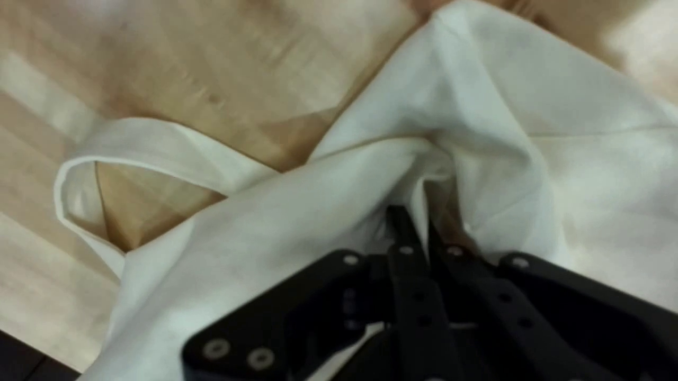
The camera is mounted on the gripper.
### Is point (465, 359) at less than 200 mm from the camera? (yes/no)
Yes

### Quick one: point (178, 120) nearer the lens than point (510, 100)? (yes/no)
No

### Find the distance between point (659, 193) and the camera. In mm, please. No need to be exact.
147 mm

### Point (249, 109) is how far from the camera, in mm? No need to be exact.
165 mm

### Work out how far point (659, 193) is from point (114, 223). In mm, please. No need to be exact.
271 mm

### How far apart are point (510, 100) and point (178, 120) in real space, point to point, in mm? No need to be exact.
140 mm

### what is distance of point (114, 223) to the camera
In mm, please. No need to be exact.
233 mm

